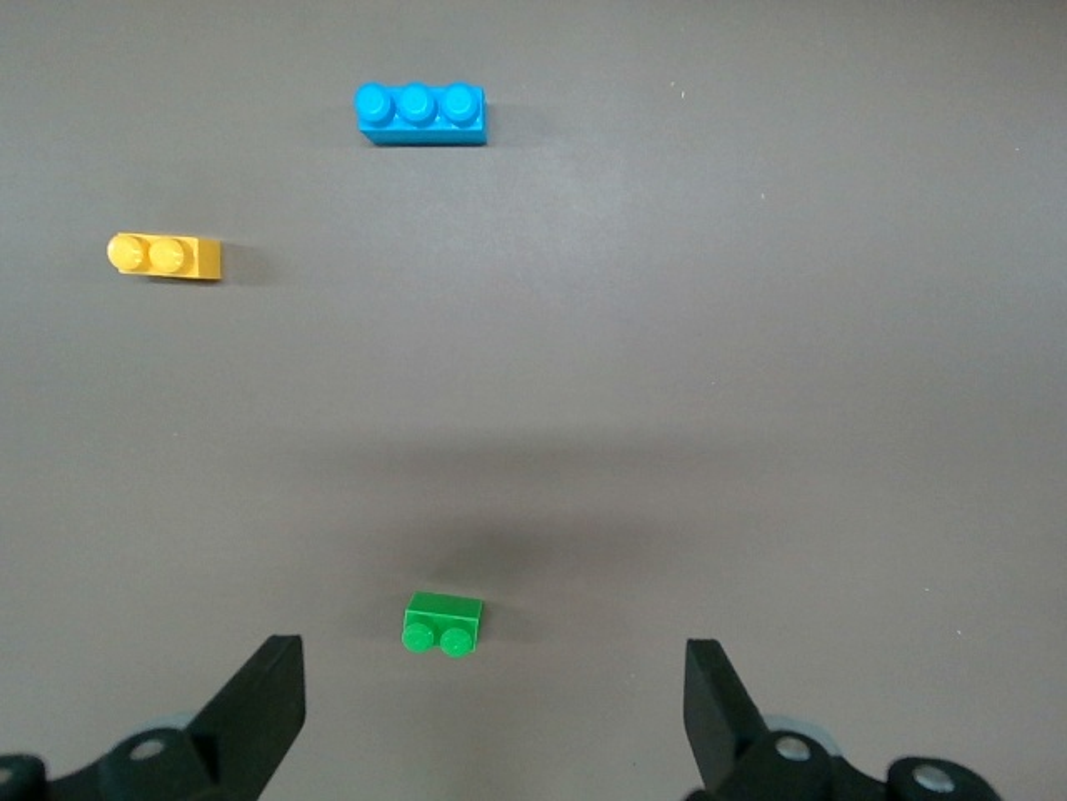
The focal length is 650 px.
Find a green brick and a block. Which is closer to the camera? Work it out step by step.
Green brick: at (442, 621), depth ≈ 54.0 cm
Block: at (417, 112), depth ≈ 46.7 cm
Comparison: 46.7 < 54.0
Closer to the camera: block
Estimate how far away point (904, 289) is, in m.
0.540
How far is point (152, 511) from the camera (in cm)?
56.9
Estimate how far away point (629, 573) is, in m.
0.579
